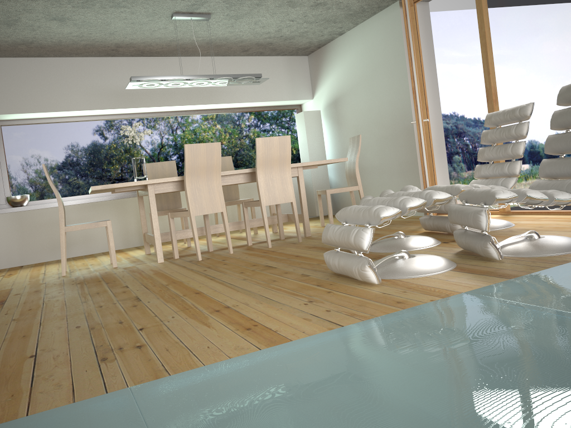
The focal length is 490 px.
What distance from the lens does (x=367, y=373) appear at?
56.4 inches

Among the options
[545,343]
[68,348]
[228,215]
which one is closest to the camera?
[545,343]

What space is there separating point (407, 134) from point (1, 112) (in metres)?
4.74

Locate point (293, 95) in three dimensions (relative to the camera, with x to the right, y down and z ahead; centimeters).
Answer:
(12, -156, 741)

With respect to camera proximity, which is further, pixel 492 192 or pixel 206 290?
pixel 206 290

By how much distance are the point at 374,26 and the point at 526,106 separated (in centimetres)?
258

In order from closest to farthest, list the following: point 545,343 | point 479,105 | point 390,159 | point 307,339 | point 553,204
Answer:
1. point 545,343
2. point 307,339
3. point 553,204
4. point 390,159
5. point 479,105

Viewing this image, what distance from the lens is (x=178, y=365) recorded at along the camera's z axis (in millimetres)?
1710

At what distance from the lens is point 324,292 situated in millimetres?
2522

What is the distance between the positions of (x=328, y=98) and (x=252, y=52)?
1.26 m

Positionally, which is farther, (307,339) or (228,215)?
(228,215)

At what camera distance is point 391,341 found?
168cm

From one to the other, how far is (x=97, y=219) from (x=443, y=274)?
15.8ft

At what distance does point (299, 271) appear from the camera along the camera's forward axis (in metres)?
3.18

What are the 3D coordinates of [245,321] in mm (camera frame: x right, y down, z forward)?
(-174, 536, 2157)

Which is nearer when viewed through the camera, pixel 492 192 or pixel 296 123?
pixel 492 192

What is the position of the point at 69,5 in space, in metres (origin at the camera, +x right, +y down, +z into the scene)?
(-1.99, -1.78, 4.55)

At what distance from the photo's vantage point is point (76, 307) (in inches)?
116

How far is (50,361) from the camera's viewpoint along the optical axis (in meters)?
1.94

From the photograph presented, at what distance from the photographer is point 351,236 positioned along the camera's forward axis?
8.42 ft

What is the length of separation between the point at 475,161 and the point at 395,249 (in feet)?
57.6

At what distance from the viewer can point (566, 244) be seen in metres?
2.76

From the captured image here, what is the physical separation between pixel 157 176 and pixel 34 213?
1529 millimetres
